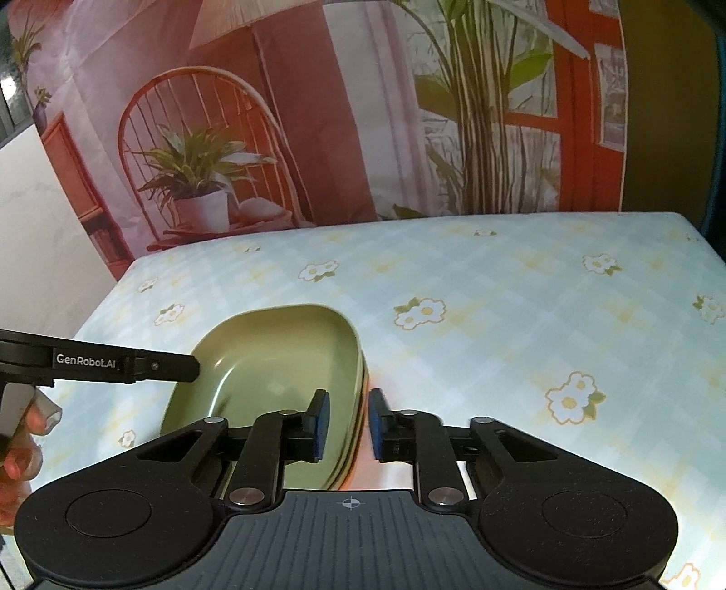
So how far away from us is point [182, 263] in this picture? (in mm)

~508 millimetres

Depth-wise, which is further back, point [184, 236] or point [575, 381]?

point [184, 236]

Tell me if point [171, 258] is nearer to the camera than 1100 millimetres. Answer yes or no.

yes

